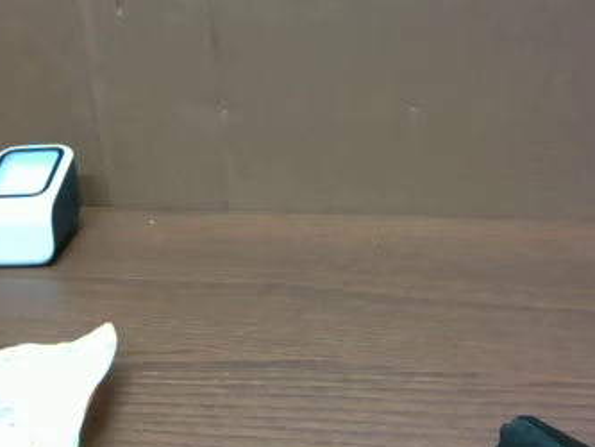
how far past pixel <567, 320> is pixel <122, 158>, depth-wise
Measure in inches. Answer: roughly 7.8 inches
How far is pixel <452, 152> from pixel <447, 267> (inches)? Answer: roughly 5.2 inches
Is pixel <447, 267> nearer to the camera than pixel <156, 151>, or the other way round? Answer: pixel <447, 267>
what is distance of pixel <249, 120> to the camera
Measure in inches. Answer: roughly 24.0 inches
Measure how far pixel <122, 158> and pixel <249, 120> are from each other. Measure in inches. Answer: roughly 6.2 inches
